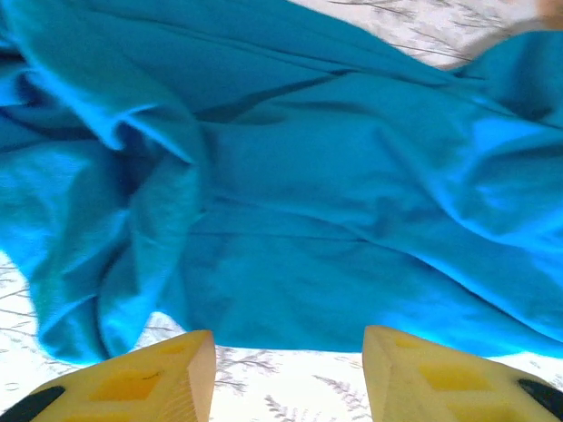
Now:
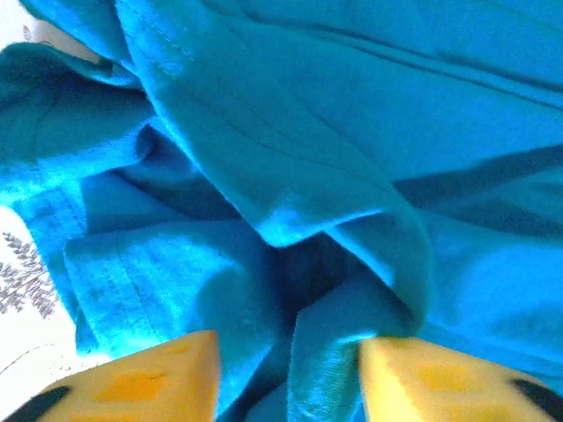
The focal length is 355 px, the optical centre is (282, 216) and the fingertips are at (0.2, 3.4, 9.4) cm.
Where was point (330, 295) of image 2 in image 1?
[153, 173]
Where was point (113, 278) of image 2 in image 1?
[3, 183]
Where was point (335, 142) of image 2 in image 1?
[132, 69]
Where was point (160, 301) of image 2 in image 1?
[40, 200]
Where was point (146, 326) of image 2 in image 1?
[30, 219]
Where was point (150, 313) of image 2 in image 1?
[32, 209]
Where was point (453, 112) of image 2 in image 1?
[225, 67]
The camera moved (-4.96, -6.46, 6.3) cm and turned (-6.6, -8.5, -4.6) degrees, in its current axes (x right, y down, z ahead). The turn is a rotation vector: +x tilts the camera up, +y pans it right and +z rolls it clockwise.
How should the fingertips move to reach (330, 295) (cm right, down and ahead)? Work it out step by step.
Same point in image 1: (153, 173)
Lens distortion: small
Corrected for the turn = (153, 173) rotated by (6.6, 8.5, 4.6) degrees = (213, 125)
Parallax in y = 125 - 295 = -170 px
Pixels from centre = 125 - 216 = -91 px
Depth = (focal length * move down - pixels from centre * move ahead) / parallax = (355 * (-6.46) - (-91) * 6.3) / (-170) = (-2293.3 - (-573.3)) / (-170) = -1720 / (-170) = 10.1 cm
Right of the camera = (x - centre x) * depth / focal length = (330 - 282) * 10.1 / 355 = 1.4 cm
Down from the camera = (y - centre y) * depth / focal length = (295 - 216) * 10.1 / 355 = 2.2 cm
Offset = (right, down, depth) - fingertips = (1.4, 2.2, 10.1) - (0.2, 3.4, 9.4) = (1.2, -1.2, 0.7) cm
If I closed now, would that point be between the fingertips? maybe
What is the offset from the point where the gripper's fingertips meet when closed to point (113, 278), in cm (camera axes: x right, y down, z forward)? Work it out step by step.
Same point in image 1: (3, 183)
Lens distortion: small
Corrected for the turn = (3, 183) rotated by (6.6, 8.5, 4.6) degrees = (80, 128)
Parallax in y = 128 - 278 = -150 px
Pixels from centre = 128 - 216 = -88 px
Depth = (focal length * move down - pixels from centre * move ahead) / parallax = (355 * (-6.46) - (-88) * 6.3) / (-150) = (-2293.3 - (-554.4)) / (-150) = -1738.9 / (-150) = 11.6 cm
Right of the camera = (x - centre x) * depth / focal length = (113 - 282) * 11.6 / 355 = -5.5 cm
Down from the camera = (y - centre y) * depth / focal length = (278 - 216) * 11.6 / 355 = 2.0 cm
Offset = (right, down, depth) - fingertips = (-5.5, 2.0, 11.6) - (0.2, 3.4, 9.4) = (-5.7, -1.4, 2.2) cm
If I closed now, would that point be between the fingertips? no
